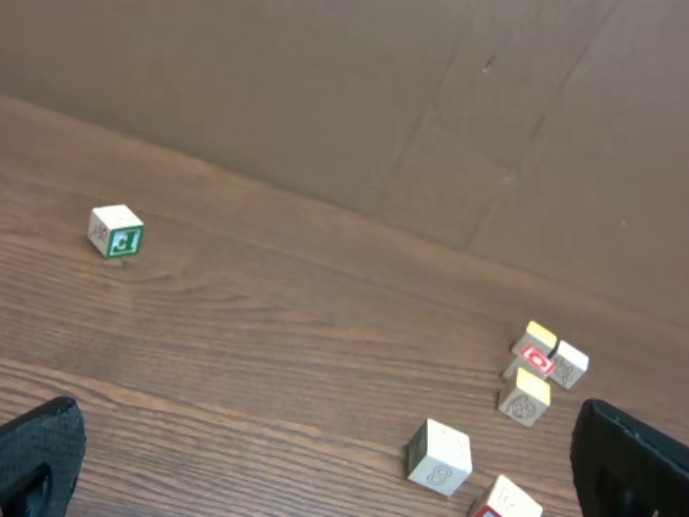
> Please work out how wide the pale block at (570, 359) is. Answer in centimeters.
My estimate is 3.2cm.
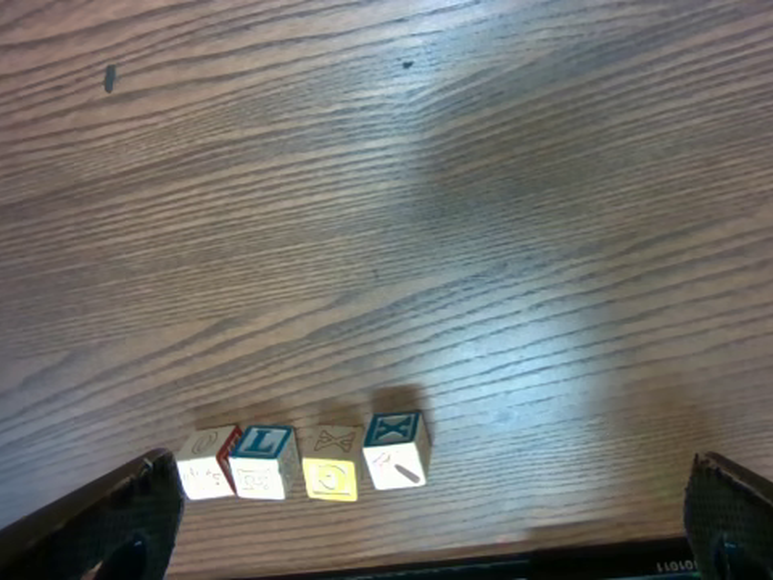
> Please work out how wide the yellow block at (329, 474) is. Answer in centimeters.
My estimate is 3.0cm.
